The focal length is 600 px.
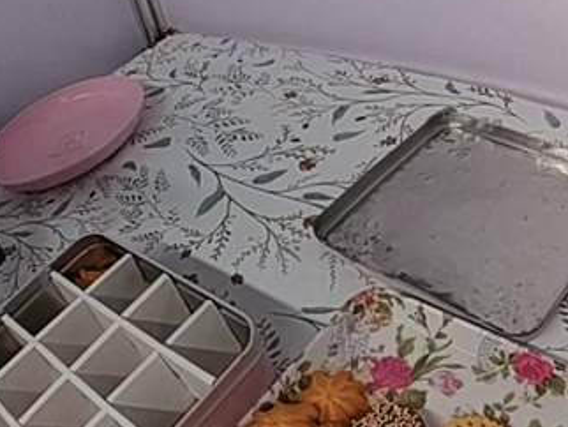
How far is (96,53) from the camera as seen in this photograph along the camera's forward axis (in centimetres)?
82.6

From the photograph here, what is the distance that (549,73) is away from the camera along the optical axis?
20.44 inches

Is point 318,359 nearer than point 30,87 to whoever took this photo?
Yes

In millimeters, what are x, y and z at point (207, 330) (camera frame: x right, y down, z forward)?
(-46, 69, 350)

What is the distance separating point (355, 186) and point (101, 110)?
356mm

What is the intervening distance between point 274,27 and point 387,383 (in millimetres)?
517

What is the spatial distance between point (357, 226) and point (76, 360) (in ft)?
0.723

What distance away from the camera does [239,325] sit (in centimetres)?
34.7

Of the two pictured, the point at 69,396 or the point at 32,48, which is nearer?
the point at 69,396

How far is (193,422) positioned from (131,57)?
0.701 meters

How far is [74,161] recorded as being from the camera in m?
0.564

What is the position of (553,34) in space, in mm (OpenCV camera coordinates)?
(240, -166, 492)

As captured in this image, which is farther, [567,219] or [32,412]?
[567,219]

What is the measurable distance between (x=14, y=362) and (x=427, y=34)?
0.483 m

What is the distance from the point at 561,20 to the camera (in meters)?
0.477

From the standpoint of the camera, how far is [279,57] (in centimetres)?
69.1

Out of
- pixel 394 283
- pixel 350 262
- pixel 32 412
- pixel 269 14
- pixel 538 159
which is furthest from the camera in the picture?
pixel 269 14

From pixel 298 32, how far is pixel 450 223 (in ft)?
1.232

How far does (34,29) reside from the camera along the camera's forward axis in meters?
0.741

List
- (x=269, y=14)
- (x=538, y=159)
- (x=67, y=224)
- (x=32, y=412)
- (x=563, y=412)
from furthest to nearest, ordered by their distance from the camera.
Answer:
(x=269, y=14)
(x=67, y=224)
(x=538, y=159)
(x=32, y=412)
(x=563, y=412)

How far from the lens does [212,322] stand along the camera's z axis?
0.352 m

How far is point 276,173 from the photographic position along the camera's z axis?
519 mm

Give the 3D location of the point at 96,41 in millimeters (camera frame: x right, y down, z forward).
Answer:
(-273, -249, 821)
